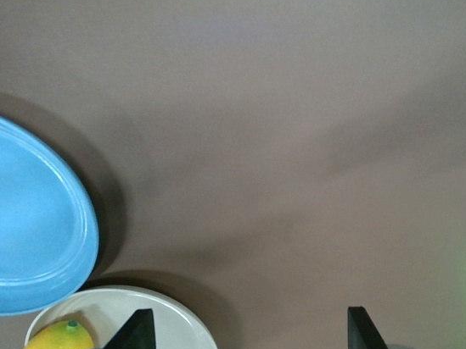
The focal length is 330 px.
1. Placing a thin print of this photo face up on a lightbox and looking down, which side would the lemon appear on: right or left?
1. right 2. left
2. left
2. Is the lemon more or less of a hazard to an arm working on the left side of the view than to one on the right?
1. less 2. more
2. more
